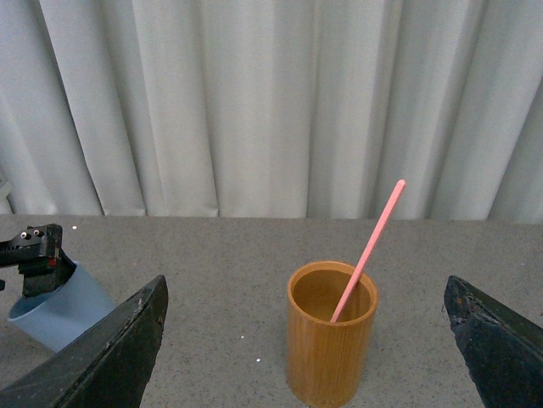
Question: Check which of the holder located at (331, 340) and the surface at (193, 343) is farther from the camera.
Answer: the surface at (193, 343)

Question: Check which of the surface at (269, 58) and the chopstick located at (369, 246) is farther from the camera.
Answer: the surface at (269, 58)

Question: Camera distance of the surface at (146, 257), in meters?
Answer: 0.556 meters

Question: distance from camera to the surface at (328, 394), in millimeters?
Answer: 329 millimeters

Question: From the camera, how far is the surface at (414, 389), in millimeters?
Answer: 362 millimeters

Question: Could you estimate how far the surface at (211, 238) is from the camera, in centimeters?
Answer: 60.0 centimeters

